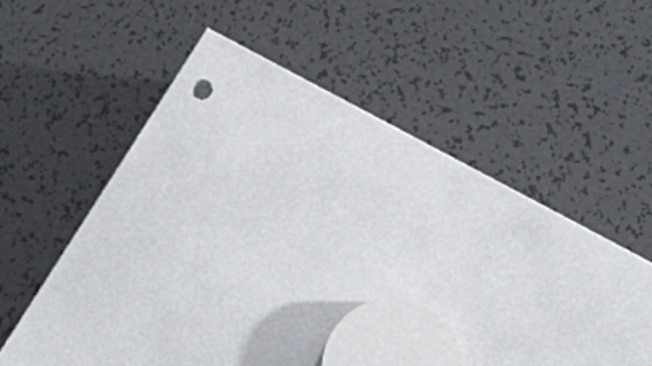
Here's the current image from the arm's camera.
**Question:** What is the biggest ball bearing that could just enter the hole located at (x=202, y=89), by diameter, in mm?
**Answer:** 6

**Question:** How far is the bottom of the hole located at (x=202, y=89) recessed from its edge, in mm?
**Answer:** 5

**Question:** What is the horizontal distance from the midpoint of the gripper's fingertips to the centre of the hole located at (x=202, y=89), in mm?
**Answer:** 101

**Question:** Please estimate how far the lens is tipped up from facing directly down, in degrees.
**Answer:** 14

